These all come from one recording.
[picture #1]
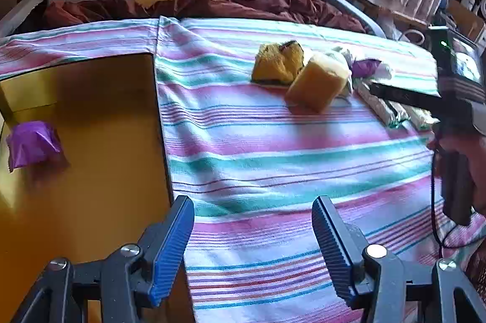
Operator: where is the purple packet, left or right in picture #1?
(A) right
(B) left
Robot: (B) left
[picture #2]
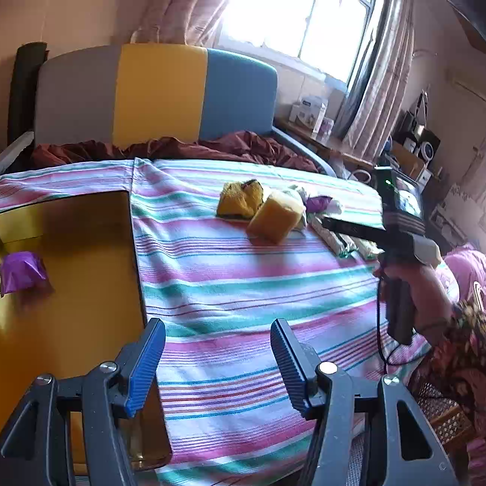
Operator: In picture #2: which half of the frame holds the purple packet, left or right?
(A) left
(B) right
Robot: (A) left
